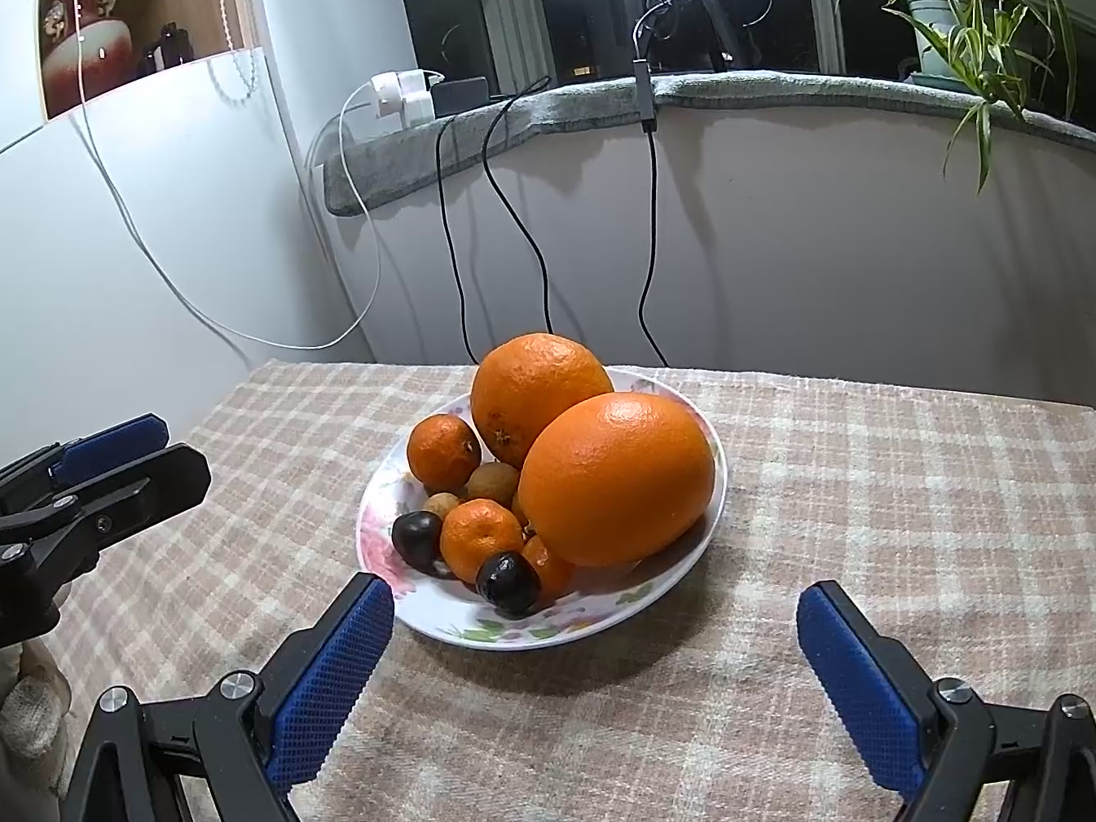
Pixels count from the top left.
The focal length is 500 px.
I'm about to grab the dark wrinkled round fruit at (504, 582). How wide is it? I'd put it at 2.5 cm.
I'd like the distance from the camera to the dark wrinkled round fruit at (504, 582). About 18.3 cm.
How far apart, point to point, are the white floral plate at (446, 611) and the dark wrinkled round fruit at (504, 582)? 3.2 cm
